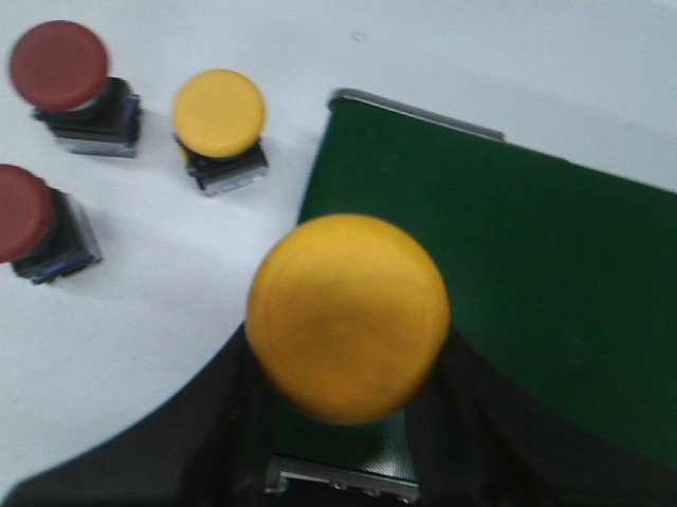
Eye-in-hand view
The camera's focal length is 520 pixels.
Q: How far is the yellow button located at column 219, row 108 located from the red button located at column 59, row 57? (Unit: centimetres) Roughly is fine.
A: 6 centimetres
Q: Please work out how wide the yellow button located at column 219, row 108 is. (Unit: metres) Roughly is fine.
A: 0.04 metres
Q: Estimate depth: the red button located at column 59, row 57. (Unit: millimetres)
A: 207 millimetres
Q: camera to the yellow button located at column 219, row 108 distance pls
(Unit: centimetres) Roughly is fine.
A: 21 centimetres
